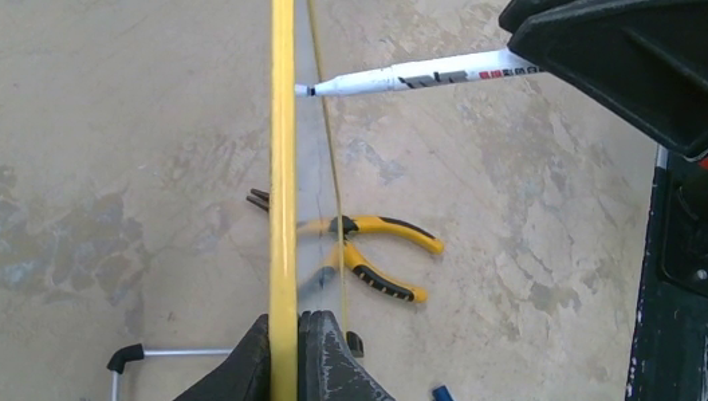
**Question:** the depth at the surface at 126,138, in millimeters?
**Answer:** 465 millimeters

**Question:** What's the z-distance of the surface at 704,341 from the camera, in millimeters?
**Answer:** 498 millimeters

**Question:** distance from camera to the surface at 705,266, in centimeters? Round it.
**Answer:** 53 centimeters

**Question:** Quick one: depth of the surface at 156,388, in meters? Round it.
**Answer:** 0.38 meters

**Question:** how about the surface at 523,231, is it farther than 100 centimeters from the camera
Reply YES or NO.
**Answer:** NO

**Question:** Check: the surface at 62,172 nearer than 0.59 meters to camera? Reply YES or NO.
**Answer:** YES

